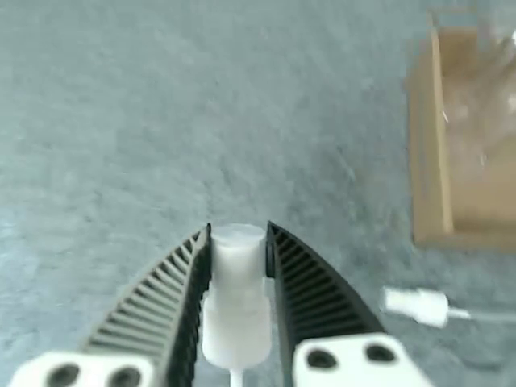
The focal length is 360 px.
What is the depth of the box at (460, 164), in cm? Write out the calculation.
True size ≈ 18.5 cm
Edges: (460, 27), (460, 248)
Apparent size = 248 - 27 = 221 px
Depth = focal length × true size / apparent size = 360 × 18.5 / 221 = 30.1 cm
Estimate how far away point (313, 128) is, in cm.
35.1
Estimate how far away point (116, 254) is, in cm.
31.2
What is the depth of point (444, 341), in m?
0.275
